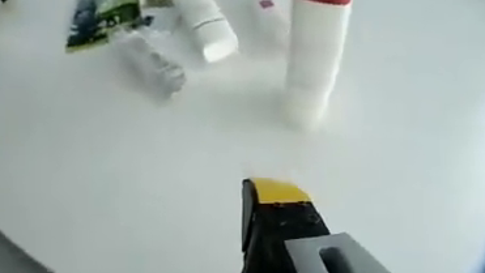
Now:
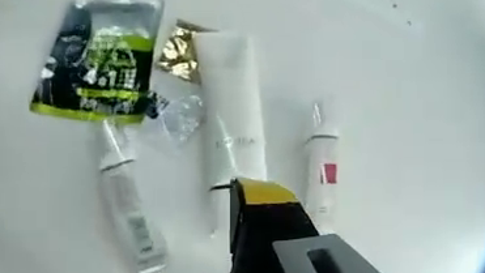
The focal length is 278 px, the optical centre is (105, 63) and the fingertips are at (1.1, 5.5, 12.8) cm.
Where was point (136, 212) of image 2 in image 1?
[152, 50]
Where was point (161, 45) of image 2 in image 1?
out of view
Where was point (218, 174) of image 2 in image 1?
[200, 41]
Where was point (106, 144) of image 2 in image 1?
[123, 39]
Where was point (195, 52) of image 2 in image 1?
out of view
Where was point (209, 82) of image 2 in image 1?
[178, 2]
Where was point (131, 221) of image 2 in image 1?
[150, 55]
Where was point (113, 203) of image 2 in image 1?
[135, 55]
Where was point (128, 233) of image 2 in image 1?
[150, 64]
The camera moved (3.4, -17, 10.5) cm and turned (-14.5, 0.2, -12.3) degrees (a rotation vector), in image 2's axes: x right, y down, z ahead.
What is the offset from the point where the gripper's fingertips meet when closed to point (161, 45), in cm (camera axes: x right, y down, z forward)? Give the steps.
In image 1: out of view, so can't triangulate
Estimated depth ≈ 27.8 cm
Right of the camera = (x − centre x) × depth / focal length = (161 − 105) × 27.8 / 278 = 5.6 cm
Down from the camera = (y − centre y) × depth / focal length = (45 − 63) × 27.8 / 278 = -1.8 cm
Offset = (right, down, depth) − fingertips = (5.6, -1.8, 27.8) − (1.1, 5.5, 12.8) = (4.5, -7.3, 15.0) cm
Between the fingers? no
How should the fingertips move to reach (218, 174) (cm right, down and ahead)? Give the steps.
In image 1: (200, 41)
Lens distortion: too large to triangulate
Estimated depth ≈ 17.0 cm
Right of the camera ≈ 7.9 cm
Down from the camera ≈ 7.7 cm
Offset = (right, down, depth) − fingertips = (7.9, 7.7, 17.0) − (1.1, 5.5, 12.8) = (6.8, 2.2, 4.2) cm
Between the fingers? no
